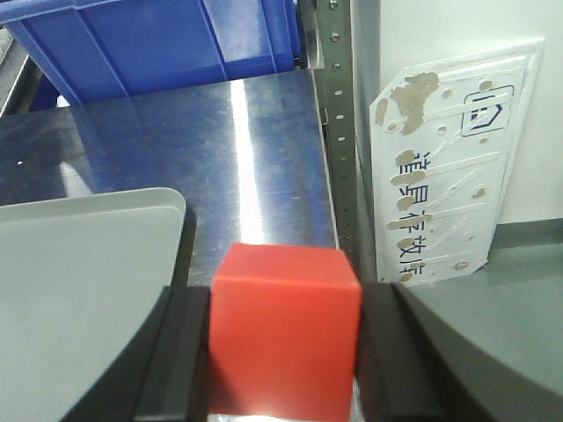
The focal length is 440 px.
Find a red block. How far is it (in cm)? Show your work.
Position in the image: (286, 302)
Opposite edges: (210, 326), (356, 337)
Size in the image = sqrt((356 - 210)**2 + (337 - 326)**2) = 146 px
Physical size ~ 3.2 cm
Distance = focal length * physical size / size in the image = 440 * 3.2 / 146 = 9.6 cm
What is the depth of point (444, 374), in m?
0.075
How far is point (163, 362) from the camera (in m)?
0.083
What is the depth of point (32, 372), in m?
0.314
